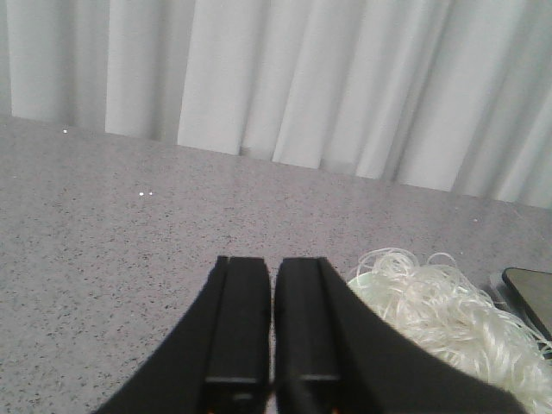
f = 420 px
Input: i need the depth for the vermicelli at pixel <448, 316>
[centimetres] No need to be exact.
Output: 33
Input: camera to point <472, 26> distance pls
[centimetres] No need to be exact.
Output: 64
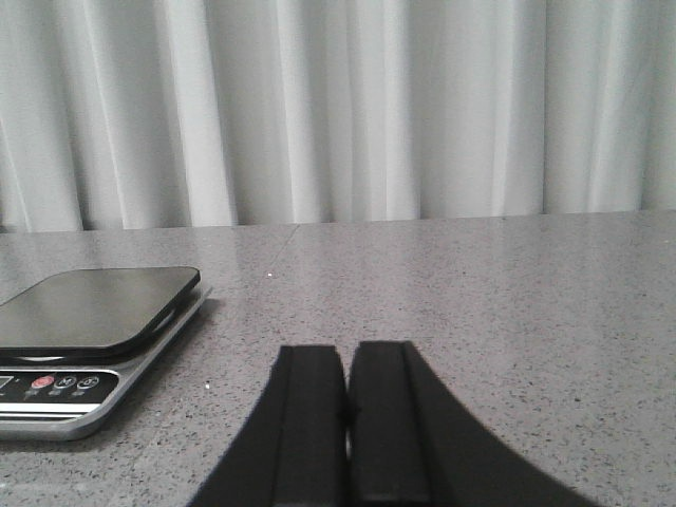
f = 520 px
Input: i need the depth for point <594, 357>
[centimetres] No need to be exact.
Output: 34
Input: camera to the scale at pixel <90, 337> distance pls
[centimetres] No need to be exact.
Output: 35
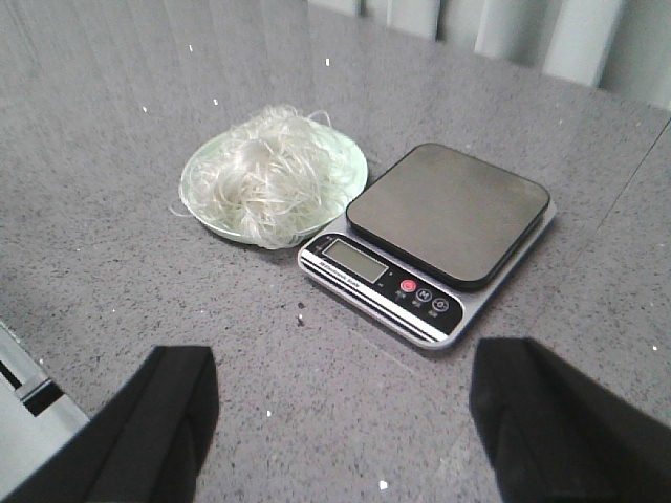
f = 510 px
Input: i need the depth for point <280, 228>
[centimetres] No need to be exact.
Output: 43
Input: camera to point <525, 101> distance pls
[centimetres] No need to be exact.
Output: 63
